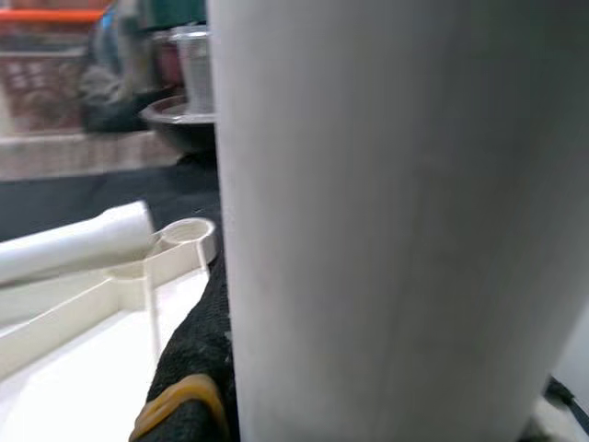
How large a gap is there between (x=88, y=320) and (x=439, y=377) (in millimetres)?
208

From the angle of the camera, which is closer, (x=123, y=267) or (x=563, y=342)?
(x=563, y=342)

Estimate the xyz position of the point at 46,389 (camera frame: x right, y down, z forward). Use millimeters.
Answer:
(-120, 83, 178)

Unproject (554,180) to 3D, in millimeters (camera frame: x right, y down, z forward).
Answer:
(35, -5, 50)

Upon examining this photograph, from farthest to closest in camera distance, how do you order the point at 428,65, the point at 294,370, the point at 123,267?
the point at 123,267, the point at 294,370, the point at 428,65

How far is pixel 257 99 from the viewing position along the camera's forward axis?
0.182ft

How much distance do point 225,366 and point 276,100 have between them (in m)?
0.051

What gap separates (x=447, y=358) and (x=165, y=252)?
0.221m

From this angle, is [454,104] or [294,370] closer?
[454,104]

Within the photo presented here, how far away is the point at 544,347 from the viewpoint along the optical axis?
64mm

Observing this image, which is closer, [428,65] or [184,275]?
[428,65]

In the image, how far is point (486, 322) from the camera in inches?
2.28

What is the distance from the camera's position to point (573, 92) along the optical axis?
0.046 m

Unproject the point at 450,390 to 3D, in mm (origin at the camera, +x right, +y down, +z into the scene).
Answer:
(27, 30, 64)

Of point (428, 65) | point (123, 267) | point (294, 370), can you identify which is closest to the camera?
point (428, 65)

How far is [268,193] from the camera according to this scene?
0.197 feet

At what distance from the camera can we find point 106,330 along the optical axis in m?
0.210

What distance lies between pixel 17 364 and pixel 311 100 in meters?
0.219

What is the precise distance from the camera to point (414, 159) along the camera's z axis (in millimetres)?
49

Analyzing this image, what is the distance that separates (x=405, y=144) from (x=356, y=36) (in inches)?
0.59

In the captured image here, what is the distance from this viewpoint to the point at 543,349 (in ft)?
0.210

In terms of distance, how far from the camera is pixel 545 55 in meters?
0.046

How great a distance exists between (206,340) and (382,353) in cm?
3.4
